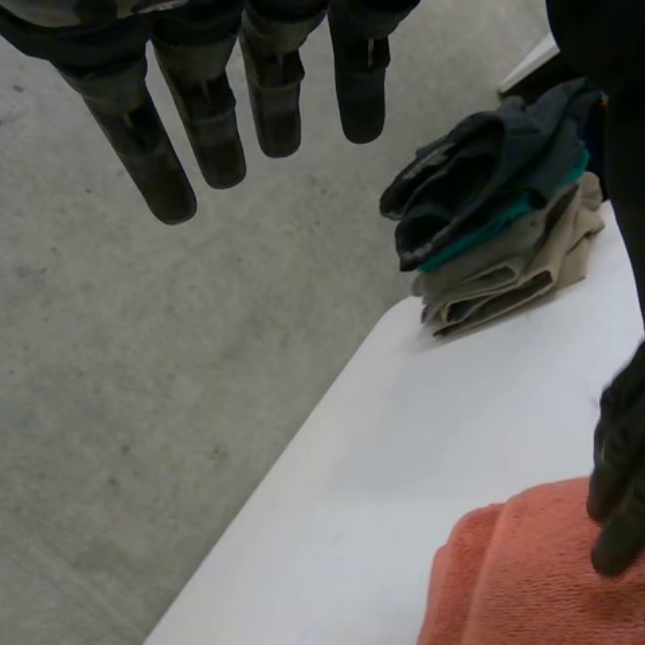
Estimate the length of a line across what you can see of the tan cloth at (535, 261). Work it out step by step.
True size ≈ 25.1 cm
Opposite edges: (438, 335), (598, 215)
Apparent size = sqrt((598 - 438)^2 + (335 - 215)^2) = 200 px
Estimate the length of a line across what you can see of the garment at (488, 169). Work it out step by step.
True size ≈ 22.7 cm
Opposite edges: (389, 217), (583, 125)
Apparent size = sqrt((583 - 389)^2 + (217 - 125)^2) = 215 px
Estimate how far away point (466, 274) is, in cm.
63.2
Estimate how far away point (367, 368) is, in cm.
82.0
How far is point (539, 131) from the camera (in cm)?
49.9
